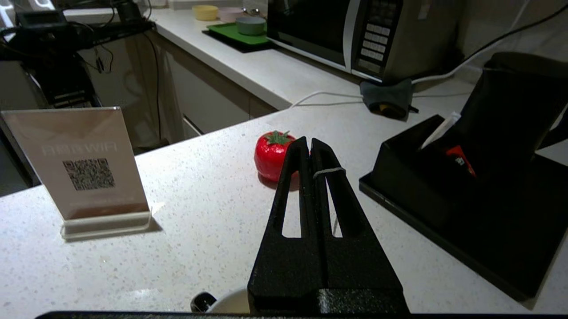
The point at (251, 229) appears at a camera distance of 37.8 centimetres.
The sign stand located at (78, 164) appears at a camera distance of 31.5 centimetres.
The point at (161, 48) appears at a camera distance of 127.9 centimetres.
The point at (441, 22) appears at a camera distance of 74.9 centimetres.
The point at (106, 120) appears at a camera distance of 29.3 centimetres.
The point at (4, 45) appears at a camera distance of 88.6 centimetres.
